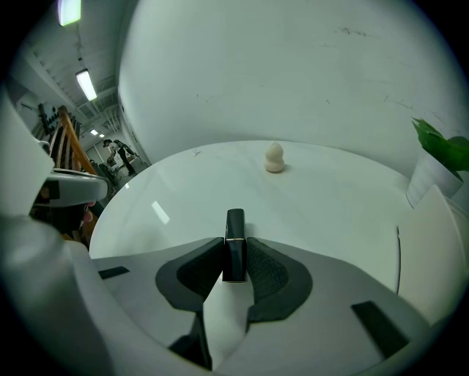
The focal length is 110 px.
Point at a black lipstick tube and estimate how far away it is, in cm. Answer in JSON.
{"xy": [234, 254], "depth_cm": 10.2}
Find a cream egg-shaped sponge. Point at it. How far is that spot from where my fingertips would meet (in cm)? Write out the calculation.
Where the fingertips would meet: at (227, 237), depth ≈ 10.7 cm
Cream egg-shaped sponge: at (274, 156), depth ≈ 19.6 cm
Forward = object depth − fingertip depth = 19.6 − 10.7 = 8.9 cm
Right of the fingertips ≈ 8.1 cm
Down from the fingertips ≈ -10.5 cm
Straight-line distance = √(forward² + right² + down²) = √(8.9² + 8.1² + (-10.5)²) = 16.0 cm
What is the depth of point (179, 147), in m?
0.800
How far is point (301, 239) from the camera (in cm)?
10.8
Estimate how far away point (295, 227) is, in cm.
12.2
